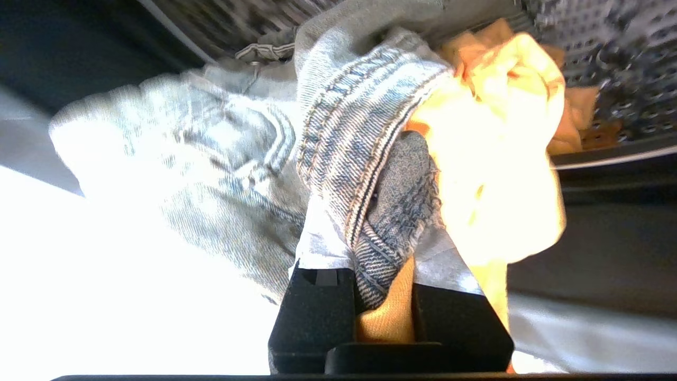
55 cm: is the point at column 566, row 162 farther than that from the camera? nope
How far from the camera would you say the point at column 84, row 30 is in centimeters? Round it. 19 cm
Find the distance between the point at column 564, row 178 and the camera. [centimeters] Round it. 26 cm
